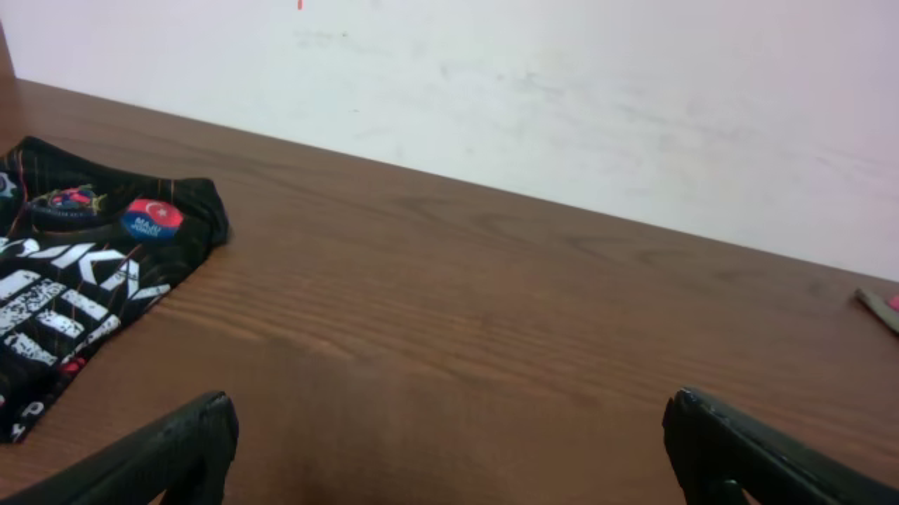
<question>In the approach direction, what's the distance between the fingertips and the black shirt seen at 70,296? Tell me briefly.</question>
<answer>Approximately 16.2 cm.</answer>
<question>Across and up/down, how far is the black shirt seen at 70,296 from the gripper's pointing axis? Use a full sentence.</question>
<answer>It's 23.0 cm left and 7.1 cm down in the gripper's frame.</answer>
